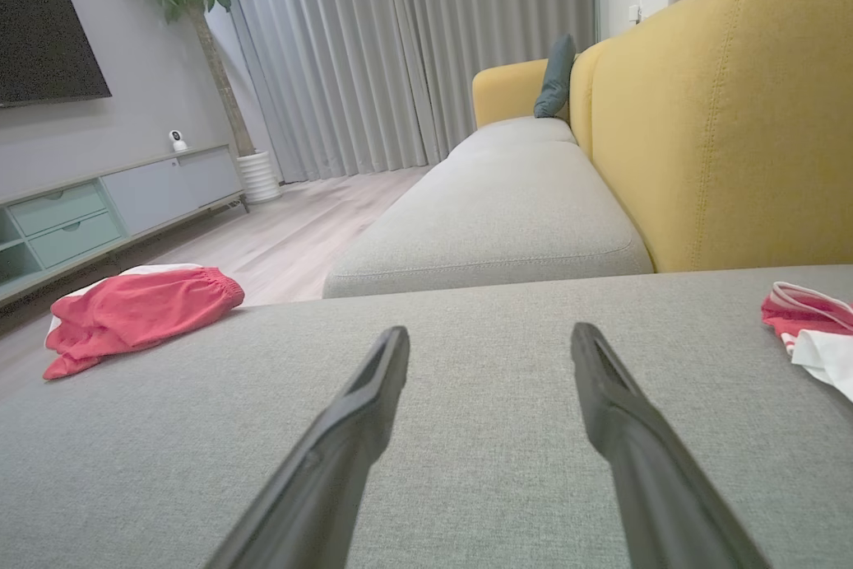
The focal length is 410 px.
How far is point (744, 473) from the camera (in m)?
0.21
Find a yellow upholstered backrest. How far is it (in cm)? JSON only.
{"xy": [778, 94], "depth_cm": 43.1}
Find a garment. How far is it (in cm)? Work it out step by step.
Pixel: (150, 304)
Endpoints: (46, 341), (228, 277)
Span in the image = √((228 - 46)² + (341 - 277)²) = 193 px
Real span ≈ 23.2 cm
Distance from the camera = focal length · real span / span in the image = 410 · 23.2 / 193 = 49.3 cm
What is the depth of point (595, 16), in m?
3.07
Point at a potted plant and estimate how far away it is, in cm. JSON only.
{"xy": [186, 3], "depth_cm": 264.9}
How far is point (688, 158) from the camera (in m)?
0.51
